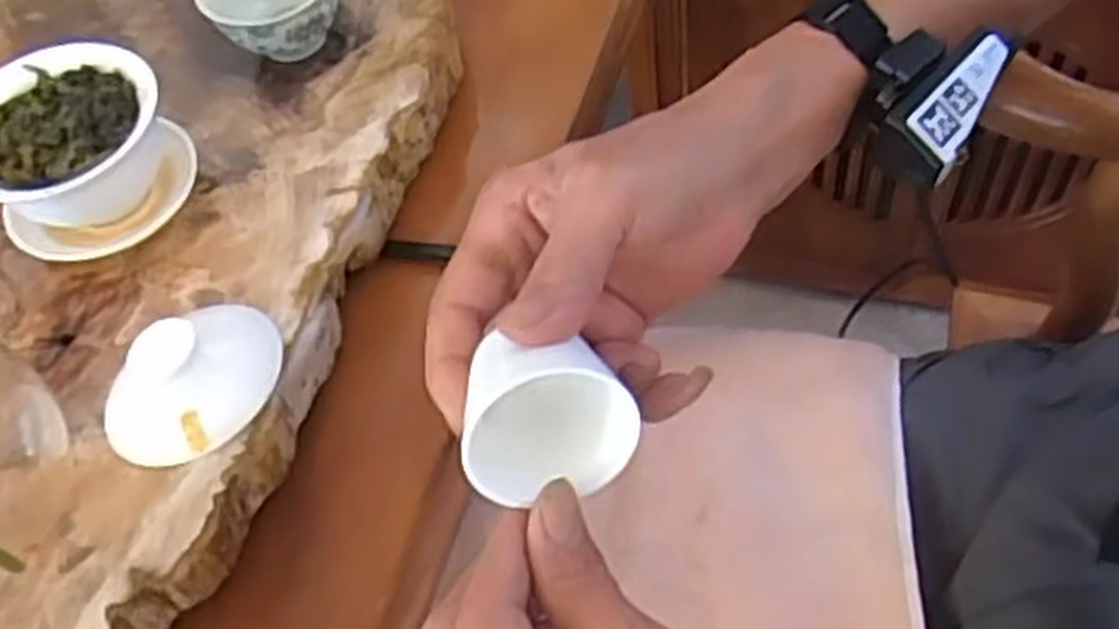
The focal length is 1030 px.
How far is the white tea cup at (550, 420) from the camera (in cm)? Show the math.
Opposite edges: (462, 421), (641, 421)
Actual size: about 5.8 cm
Size in the image = 641 - 462 = 179 px
Distance from the camera = focal length * actual size / size in the image = 1030 * 5.8 / 179 = 33.4 cm
